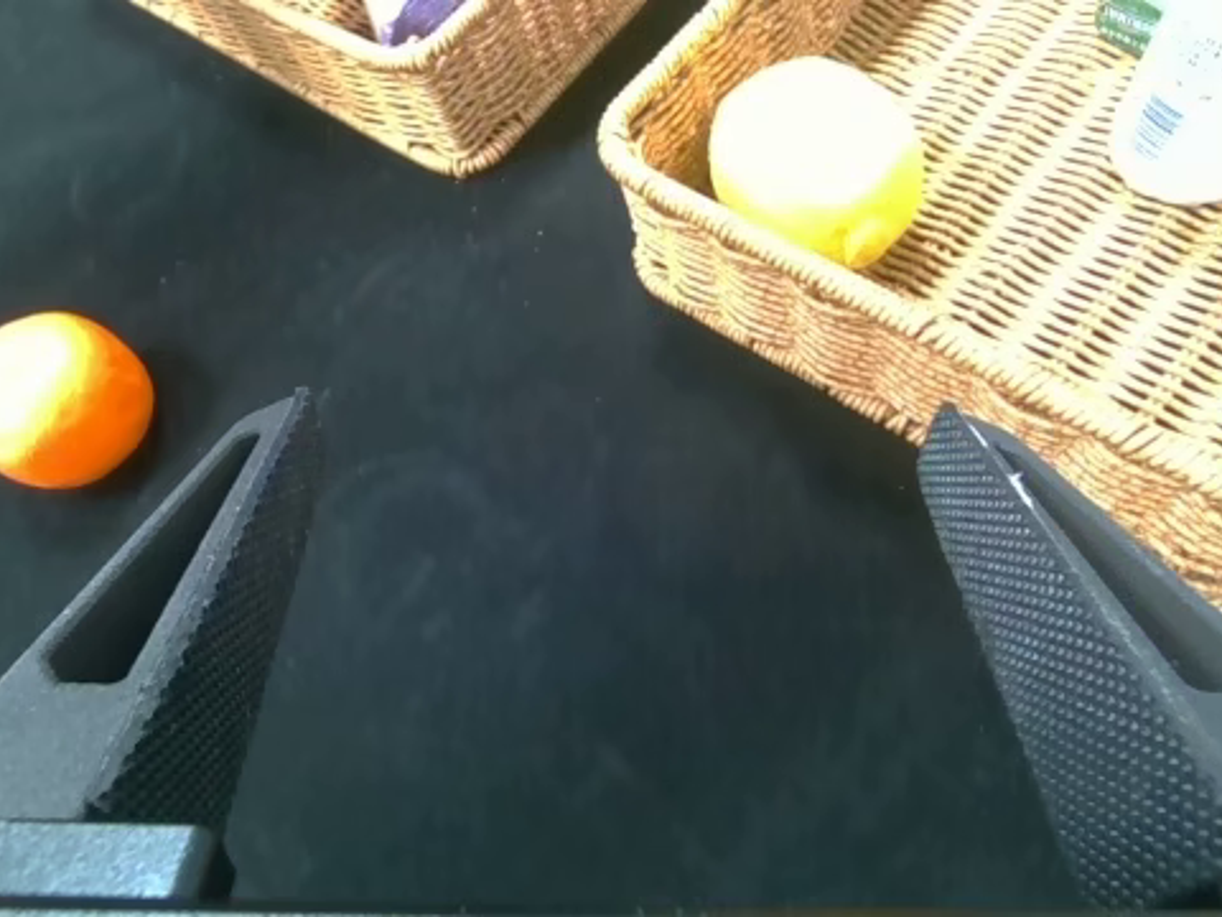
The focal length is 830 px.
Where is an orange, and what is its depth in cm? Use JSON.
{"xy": [52, 390], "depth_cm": 33.1}
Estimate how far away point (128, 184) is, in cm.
44.8
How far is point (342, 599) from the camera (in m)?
0.307
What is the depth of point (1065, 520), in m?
0.097
